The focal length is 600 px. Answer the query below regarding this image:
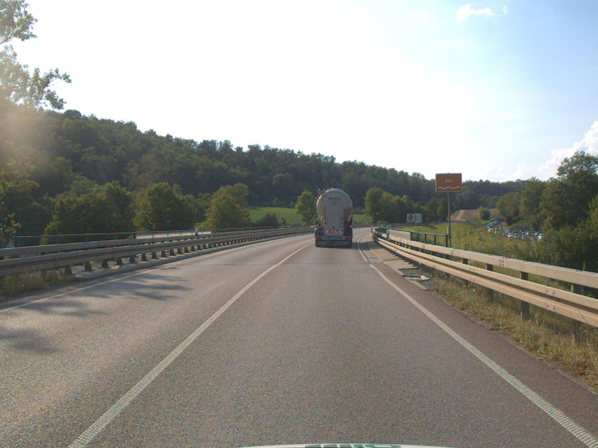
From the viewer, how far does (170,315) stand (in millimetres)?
9953

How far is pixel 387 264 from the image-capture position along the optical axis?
23063 millimetres

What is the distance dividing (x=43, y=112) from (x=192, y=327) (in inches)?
1252

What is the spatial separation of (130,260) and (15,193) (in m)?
20.7

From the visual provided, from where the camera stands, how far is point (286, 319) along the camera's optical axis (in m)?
9.58

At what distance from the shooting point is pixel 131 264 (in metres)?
20.3

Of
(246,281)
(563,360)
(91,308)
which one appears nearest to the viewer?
(563,360)

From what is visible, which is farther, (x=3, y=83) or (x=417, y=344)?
(x=3, y=83)

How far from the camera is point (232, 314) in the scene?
1004 cm

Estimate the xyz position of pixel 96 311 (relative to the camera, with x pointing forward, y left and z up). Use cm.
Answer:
(1026, 338, -139)

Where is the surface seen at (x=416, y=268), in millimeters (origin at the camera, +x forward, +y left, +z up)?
(19880, -3905, -1414)

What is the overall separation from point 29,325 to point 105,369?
321 cm

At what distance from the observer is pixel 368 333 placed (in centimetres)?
851

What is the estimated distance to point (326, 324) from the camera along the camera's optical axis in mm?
9184

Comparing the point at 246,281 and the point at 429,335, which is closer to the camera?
the point at 429,335

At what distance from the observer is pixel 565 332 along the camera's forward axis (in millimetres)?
8563

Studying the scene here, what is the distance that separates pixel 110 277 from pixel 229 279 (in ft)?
10.6

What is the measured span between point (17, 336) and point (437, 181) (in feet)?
51.0

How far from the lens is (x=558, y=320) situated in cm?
950

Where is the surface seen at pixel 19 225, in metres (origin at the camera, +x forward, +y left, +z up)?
(38.29, 17.38, -0.07)

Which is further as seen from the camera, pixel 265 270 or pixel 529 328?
pixel 265 270

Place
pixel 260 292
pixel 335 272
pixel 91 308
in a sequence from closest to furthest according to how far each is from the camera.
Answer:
pixel 91 308 < pixel 260 292 < pixel 335 272

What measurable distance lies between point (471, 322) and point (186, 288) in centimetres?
692
